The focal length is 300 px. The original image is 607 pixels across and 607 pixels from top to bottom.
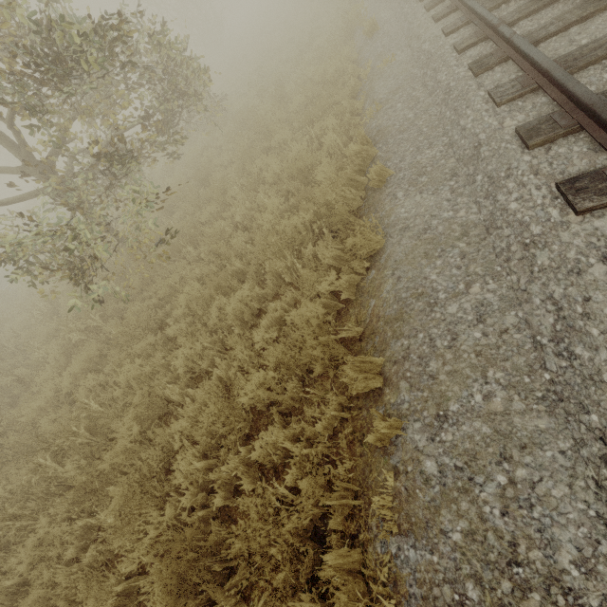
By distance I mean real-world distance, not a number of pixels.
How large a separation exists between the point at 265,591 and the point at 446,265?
131 inches

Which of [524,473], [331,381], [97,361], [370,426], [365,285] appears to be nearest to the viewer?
[524,473]

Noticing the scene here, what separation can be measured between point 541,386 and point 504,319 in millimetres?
556

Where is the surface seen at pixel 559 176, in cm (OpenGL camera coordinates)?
(224, 111, -265)

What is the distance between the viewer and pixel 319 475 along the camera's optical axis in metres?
2.76

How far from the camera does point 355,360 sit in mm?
2857

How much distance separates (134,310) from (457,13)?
8567 millimetres

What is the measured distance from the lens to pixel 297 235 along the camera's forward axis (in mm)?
4871

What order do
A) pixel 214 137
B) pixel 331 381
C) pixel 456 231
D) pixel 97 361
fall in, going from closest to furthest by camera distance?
pixel 456 231 → pixel 331 381 → pixel 97 361 → pixel 214 137

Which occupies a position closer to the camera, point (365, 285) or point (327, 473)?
point (327, 473)

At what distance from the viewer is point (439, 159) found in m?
3.85

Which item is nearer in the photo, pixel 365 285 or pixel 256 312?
pixel 365 285

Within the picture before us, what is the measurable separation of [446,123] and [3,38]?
18.6 ft

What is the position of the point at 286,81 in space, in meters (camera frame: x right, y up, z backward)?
(-0.63, 8.43, -11.50)

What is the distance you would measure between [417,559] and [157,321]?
556cm

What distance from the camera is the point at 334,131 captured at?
6363 millimetres

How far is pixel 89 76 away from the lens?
15.2 feet

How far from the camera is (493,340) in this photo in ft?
7.57

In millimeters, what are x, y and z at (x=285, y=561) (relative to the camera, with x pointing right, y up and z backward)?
(-141, -1966, -2309)

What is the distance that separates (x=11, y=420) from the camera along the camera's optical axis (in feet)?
18.6

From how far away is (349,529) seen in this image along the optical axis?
2.54 m

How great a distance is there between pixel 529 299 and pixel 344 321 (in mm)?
1930

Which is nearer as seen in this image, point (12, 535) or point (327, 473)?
point (327, 473)
